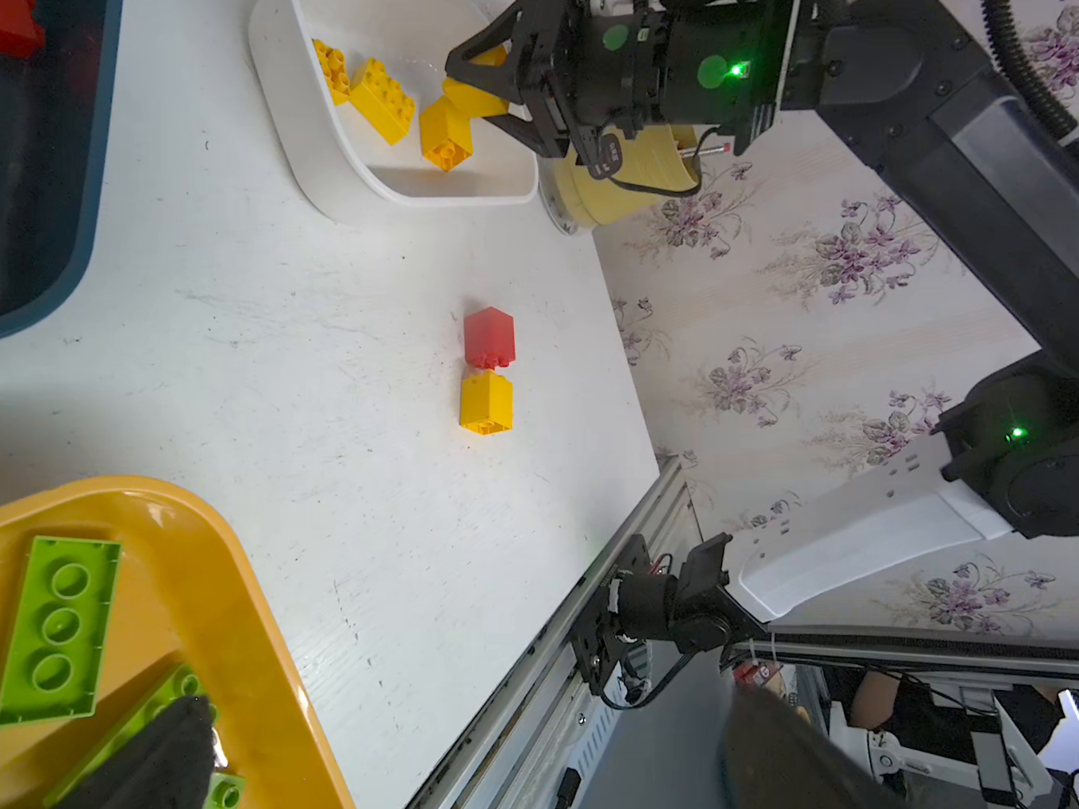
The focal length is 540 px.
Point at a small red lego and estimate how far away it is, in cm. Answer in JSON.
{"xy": [489, 324], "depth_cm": 45.7}
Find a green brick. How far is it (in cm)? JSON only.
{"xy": [50, 681], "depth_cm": 20.9}
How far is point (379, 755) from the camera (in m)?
0.332
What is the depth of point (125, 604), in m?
0.239
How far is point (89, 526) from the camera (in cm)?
22.9
